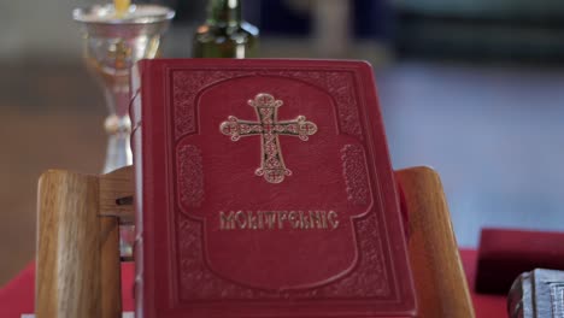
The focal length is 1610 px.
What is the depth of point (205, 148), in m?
1.031
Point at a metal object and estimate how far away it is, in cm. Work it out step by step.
Position in the image: (116, 70)
Edges: (121, 15), (123, 255)
Apparent span = sqrt((123 - 121)^2 + (255 - 15)^2) = 240 px
Actual span: about 21.0 cm
Depth = focal length * actual span / apparent span = 1610 * 21.0 / 240 = 140.9 cm
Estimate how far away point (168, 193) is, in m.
1.009
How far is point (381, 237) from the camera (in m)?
1.015
